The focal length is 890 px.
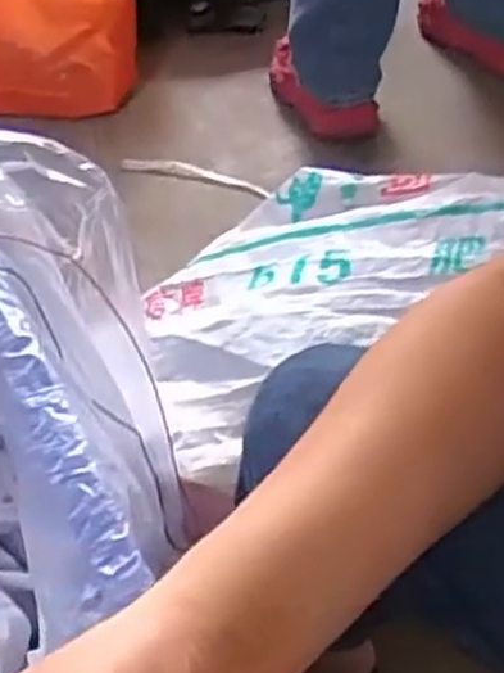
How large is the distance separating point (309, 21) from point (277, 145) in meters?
0.185

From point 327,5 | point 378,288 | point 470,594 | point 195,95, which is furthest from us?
point 195,95

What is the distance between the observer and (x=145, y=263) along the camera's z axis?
120.3cm

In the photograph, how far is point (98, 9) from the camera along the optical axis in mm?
1280

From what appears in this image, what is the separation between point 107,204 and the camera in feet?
2.219

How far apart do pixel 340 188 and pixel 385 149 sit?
533mm

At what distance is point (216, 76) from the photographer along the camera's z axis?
142.8 centimetres

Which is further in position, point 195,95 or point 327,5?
point 195,95

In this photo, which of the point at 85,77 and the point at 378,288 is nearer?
the point at 378,288

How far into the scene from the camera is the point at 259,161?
4.138 ft

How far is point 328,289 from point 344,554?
424mm

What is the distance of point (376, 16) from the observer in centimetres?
126.1

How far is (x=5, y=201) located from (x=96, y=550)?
0.270 metres

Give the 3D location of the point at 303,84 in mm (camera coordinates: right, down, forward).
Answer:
(73, -359, 1236)

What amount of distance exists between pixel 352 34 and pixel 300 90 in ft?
0.374

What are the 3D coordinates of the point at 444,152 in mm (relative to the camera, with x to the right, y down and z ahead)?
(301, -287, 1364)

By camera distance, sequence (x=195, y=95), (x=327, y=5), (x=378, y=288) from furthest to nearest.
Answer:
(x=195, y=95)
(x=327, y=5)
(x=378, y=288)

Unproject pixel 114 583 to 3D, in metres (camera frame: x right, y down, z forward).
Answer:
(-0.061, 0.109, 0.410)

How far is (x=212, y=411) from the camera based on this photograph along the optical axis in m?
0.737

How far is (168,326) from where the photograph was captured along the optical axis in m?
0.841

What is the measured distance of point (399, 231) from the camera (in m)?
0.721

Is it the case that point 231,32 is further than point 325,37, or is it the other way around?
point 231,32

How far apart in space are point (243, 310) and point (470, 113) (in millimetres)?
775
